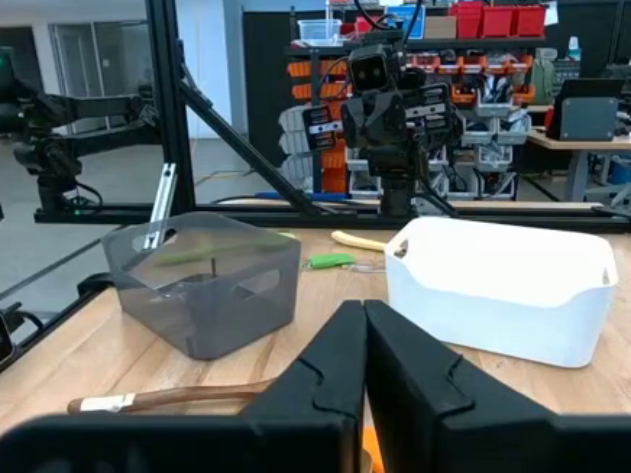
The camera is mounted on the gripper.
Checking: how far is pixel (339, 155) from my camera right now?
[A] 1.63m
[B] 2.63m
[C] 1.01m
B
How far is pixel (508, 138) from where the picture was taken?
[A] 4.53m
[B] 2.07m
B
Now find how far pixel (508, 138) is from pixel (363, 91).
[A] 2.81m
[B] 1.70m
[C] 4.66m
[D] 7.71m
B
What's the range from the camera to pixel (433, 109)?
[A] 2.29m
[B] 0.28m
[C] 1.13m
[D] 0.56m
D
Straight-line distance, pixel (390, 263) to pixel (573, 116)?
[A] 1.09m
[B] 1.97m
B
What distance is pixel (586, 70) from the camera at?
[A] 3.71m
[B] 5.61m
A
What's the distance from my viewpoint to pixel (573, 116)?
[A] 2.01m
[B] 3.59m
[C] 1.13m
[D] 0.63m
A
